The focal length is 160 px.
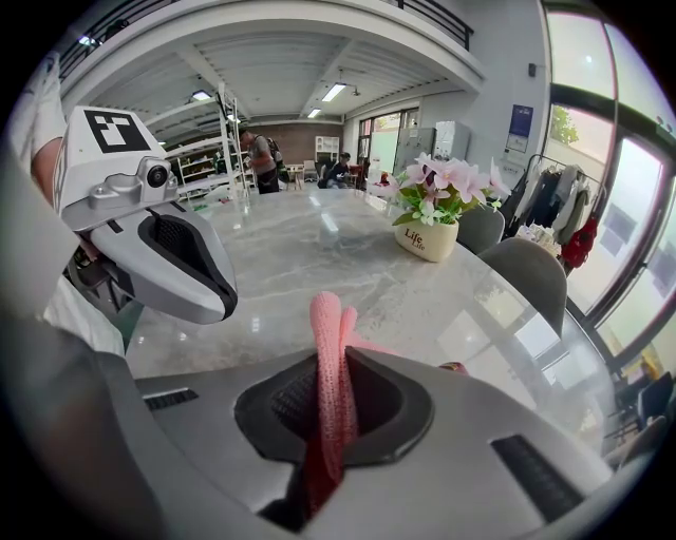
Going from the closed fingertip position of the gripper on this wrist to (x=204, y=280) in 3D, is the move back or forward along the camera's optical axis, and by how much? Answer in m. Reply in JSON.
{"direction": "back", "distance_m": 0.027}

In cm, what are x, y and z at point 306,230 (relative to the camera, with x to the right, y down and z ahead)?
(-8.0, -9.1, 36.6)

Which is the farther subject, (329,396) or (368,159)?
(368,159)

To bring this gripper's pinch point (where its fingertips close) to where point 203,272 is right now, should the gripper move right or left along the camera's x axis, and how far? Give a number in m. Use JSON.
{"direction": "left", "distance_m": 0.084}

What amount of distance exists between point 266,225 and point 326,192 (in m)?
0.40

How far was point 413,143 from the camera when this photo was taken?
2.41 m

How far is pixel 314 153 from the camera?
4530mm

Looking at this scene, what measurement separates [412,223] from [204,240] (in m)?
0.31

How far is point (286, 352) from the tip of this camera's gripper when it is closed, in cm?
7.3

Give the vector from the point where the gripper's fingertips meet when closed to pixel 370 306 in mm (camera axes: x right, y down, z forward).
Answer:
(45, -4, 96)

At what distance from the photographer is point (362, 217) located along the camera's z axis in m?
0.45

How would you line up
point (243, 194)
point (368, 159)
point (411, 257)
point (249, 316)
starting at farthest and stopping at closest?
point (368, 159)
point (243, 194)
point (411, 257)
point (249, 316)

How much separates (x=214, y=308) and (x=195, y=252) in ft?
0.16

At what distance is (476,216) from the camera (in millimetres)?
720

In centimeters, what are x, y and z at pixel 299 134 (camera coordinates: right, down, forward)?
(-132.8, -432.4, 413.0)

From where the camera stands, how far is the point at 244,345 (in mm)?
149

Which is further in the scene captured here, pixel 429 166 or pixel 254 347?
pixel 429 166

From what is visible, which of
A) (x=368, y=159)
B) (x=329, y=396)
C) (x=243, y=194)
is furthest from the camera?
(x=368, y=159)

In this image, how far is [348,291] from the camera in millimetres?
221

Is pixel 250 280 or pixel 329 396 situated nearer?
pixel 329 396

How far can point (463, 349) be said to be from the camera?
15.2 cm

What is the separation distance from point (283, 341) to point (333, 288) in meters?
0.10

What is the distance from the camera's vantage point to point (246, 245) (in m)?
0.31

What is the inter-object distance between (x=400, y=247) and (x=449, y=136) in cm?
289.4

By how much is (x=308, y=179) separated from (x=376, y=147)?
2.36 m

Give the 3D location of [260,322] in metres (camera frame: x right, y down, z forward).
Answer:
(-0.096, 0.064, 0.174)

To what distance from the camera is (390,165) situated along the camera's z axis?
3.56 meters
